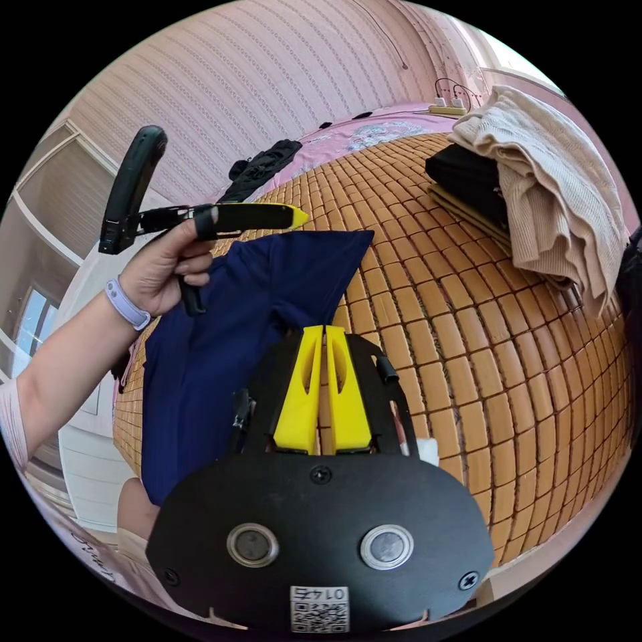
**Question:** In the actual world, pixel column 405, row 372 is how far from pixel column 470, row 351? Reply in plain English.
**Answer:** A straight line from pixel column 405, row 372 to pixel column 470, row 351 would be 5.4 cm long.

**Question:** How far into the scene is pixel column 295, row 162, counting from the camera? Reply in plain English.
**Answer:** Looking through the camera, pixel column 295, row 162 is about 51.3 cm away.

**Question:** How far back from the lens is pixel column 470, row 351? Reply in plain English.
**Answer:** Pixel column 470, row 351 appears at a camera distance of 11.5 cm.

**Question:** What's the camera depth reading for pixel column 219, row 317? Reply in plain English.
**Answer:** In this image, the depth of pixel column 219, row 317 is roughly 27.3 cm.

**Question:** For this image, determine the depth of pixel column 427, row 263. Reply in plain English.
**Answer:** The distance from the camera to pixel column 427, row 263 is 15.9 cm.

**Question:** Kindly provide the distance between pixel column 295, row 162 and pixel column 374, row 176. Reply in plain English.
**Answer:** Going straight from pixel column 295, row 162 to pixel column 374, row 176 covers 43.7 cm.

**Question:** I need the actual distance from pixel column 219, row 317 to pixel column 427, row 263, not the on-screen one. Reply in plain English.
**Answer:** Taking depth into account, pixel column 219, row 317 and pixel column 427, row 263 are 29.0 cm apart.

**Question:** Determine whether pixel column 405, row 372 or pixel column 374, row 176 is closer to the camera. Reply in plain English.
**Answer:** Of pixel column 405, row 372 and pixel column 374, row 176, nearest the camera position is pixel column 405, row 372.

